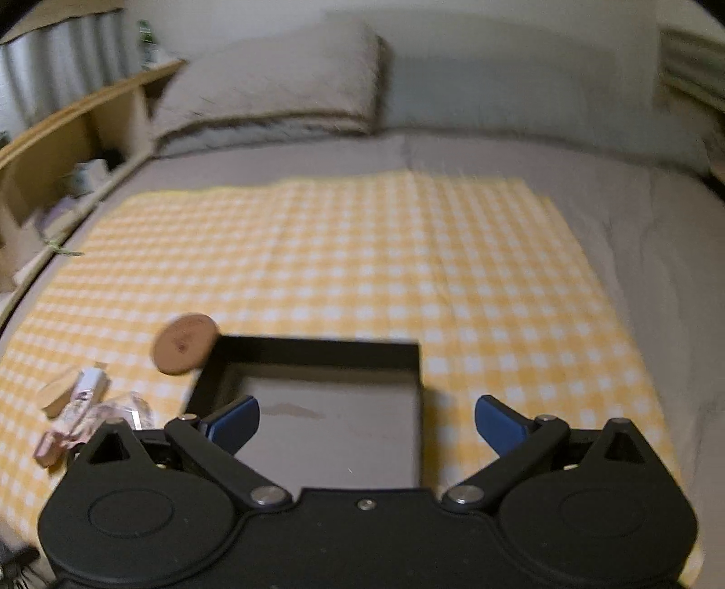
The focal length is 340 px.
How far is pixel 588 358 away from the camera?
339mm

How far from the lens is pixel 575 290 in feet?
1.374

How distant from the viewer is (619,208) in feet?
1.919

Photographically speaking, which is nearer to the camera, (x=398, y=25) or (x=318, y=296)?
(x=318, y=296)

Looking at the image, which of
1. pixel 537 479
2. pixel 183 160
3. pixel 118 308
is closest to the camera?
pixel 537 479

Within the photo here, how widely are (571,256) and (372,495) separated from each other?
21.51 inches

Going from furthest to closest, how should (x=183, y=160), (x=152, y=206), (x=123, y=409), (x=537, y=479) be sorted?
(x=183, y=160) → (x=152, y=206) → (x=123, y=409) → (x=537, y=479)

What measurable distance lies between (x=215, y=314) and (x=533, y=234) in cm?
51.9

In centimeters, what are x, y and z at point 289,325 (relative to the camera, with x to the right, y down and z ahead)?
(-9.7, 1.6, 40.2)

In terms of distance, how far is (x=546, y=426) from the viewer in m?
0.080

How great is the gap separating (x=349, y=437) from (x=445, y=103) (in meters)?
0.939

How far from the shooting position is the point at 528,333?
1.229ft

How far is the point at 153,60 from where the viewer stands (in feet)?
2.682

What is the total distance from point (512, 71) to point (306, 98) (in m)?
0.687

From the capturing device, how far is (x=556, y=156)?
2.557 ft

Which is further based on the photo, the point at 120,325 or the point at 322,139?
the point at 322,139

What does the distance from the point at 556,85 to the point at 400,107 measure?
1.850 feet

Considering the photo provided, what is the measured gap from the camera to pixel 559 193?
24.47 inches

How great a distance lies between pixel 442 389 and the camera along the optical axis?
1.091 ft

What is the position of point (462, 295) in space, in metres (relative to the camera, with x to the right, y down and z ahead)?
(0.121, -0.022, 0.425)

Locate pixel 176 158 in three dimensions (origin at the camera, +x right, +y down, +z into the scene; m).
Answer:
(-0.603, -0.482, 0.851)

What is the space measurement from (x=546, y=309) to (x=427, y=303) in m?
0.160
